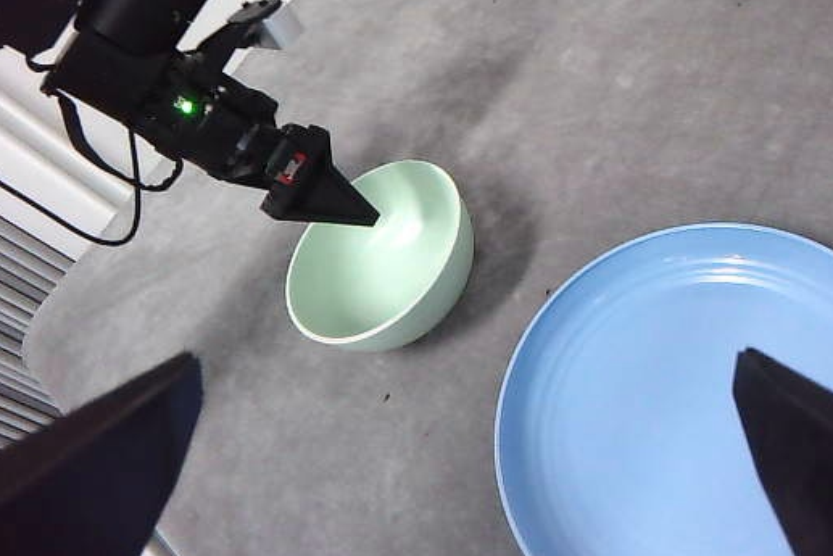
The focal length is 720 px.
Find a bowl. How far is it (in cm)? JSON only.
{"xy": [382, 252], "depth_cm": 53.0}
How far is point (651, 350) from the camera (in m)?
0.37
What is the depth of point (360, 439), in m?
0.45
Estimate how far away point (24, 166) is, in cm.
131.1
